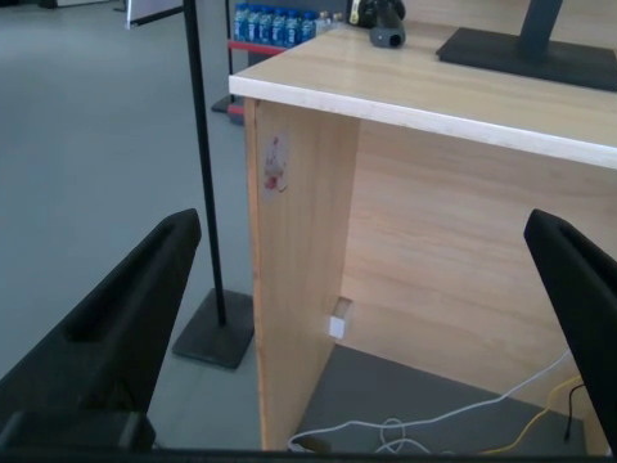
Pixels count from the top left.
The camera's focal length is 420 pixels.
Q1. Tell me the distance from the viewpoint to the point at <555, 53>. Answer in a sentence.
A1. I'd estimate 564mm.

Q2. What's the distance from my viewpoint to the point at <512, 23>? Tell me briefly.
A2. Somewhere near 695mm.

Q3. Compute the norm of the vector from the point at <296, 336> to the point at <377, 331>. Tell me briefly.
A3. Looks like 445mm.

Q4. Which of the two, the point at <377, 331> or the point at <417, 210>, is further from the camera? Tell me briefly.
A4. the point at <377, 331>

